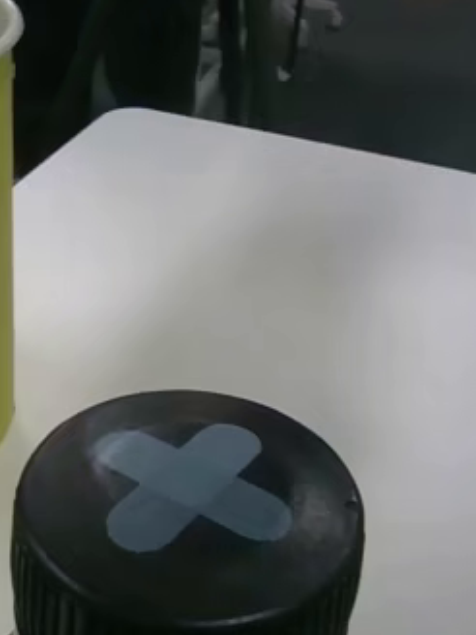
Prompt: Is the point at <149, 285> set back farther from the camera than the point at <64, 192>? Yes or no?
Response: no

Prompt: Let me know the depth of the point at <140, 219>.
Response: roughly 68.6 cm

Prompt: Distance of the point at <169, 347> from the lens?
Response: roughly 54.0 cm

